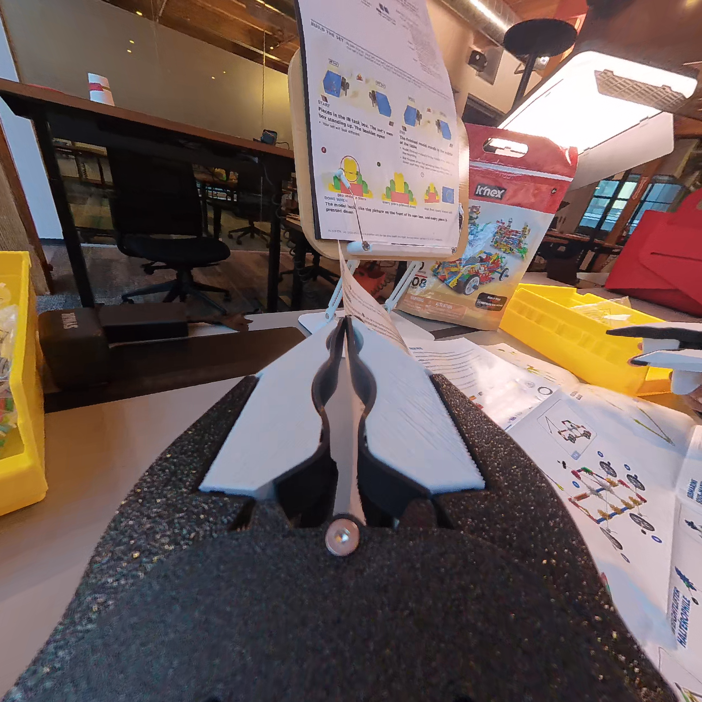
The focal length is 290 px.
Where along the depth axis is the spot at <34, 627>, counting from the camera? 153 millimetres
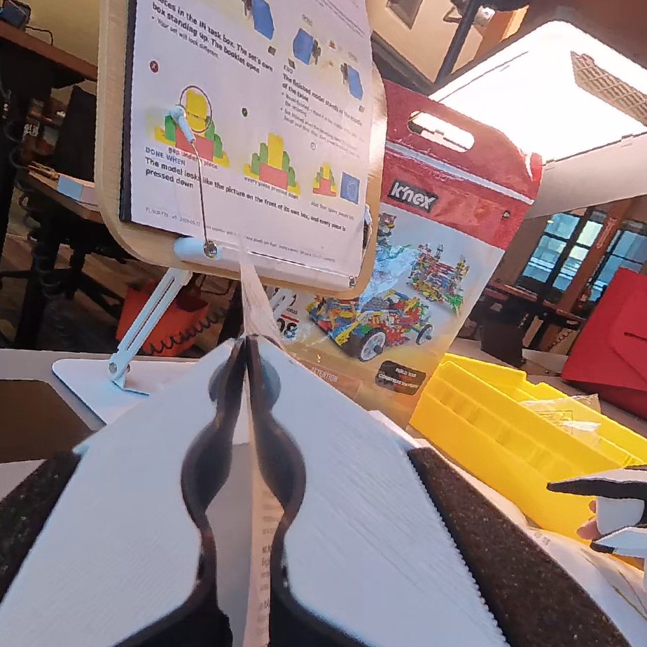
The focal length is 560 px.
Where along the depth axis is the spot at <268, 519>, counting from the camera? 157 millimetres
